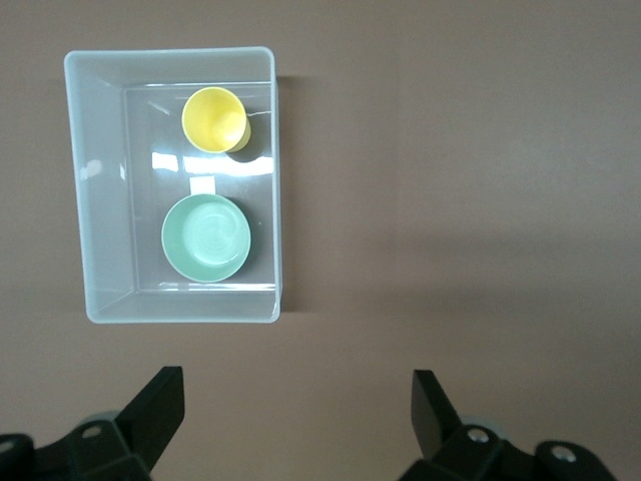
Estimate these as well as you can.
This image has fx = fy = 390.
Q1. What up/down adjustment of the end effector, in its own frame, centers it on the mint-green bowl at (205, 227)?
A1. 51 millimetres up.

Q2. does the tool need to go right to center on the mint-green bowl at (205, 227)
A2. No.

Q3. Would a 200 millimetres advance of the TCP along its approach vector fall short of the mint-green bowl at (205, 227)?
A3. Yes.

